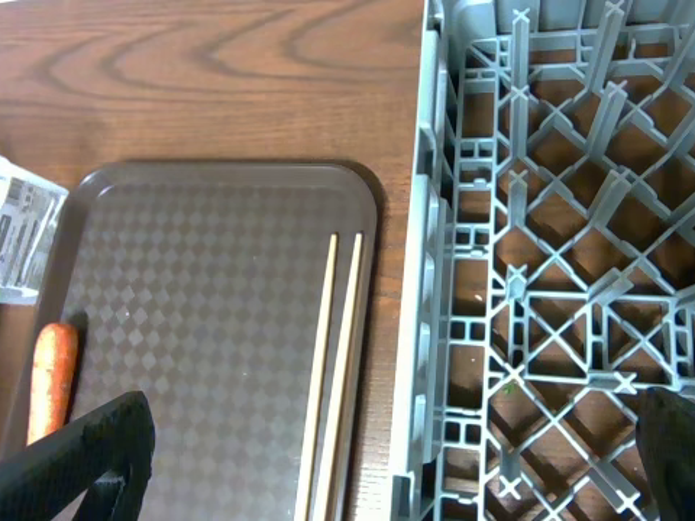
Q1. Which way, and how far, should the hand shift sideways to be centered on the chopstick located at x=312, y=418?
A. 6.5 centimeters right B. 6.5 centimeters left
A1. B.

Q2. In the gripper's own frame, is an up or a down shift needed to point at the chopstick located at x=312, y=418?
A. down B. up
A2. A.

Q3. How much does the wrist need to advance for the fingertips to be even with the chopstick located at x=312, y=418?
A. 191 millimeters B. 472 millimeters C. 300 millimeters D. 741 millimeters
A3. A.

